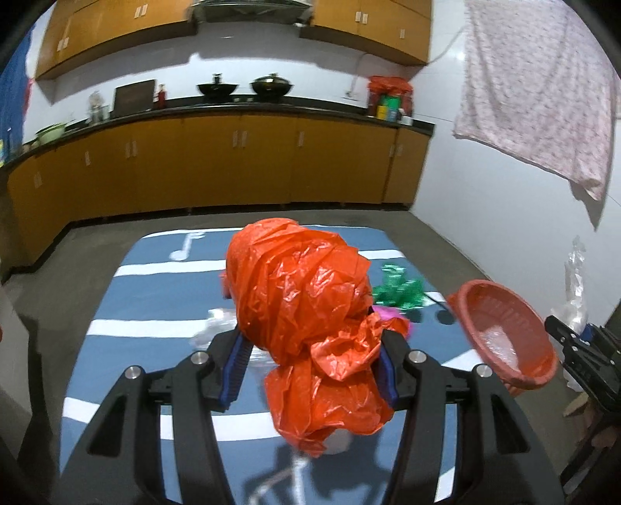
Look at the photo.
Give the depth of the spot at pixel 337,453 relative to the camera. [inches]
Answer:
about 6.4 in
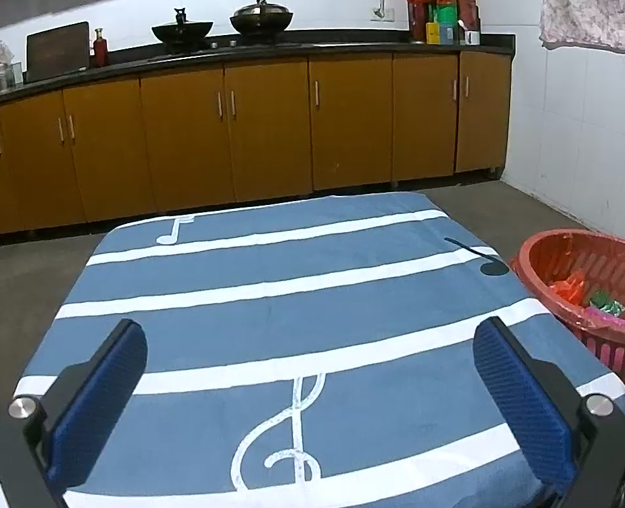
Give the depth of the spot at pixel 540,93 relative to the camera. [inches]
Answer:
about 65.9 in
